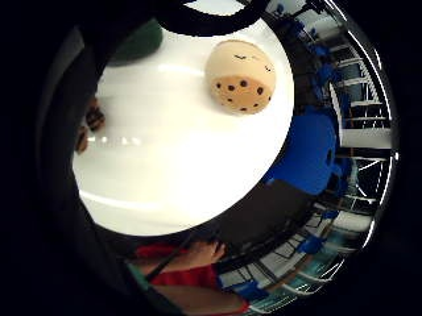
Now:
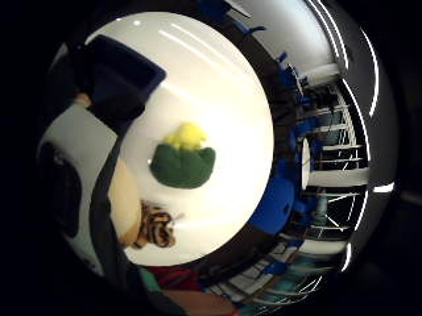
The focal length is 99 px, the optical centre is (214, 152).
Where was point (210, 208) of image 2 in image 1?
[190, 98]
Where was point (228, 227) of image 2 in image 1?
[244, 152]
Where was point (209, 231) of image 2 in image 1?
[196, 150]
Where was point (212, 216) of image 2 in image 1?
[200, 116]
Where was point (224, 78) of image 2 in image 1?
out of view
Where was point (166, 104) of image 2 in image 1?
out of view
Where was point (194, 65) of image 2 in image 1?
out of view
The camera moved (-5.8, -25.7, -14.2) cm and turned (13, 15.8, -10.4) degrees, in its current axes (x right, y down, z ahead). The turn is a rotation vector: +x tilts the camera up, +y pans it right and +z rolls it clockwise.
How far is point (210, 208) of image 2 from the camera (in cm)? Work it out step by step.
Same point in image 1: (190, 98)
Lens distortion: too large to triangulate
Estimated depth: about 30.3 cm
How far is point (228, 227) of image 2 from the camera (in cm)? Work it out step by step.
Same point in image 1: (244, 152)
Lens distortion: too large to triangulate
Estimated depth: about 34.4 cm
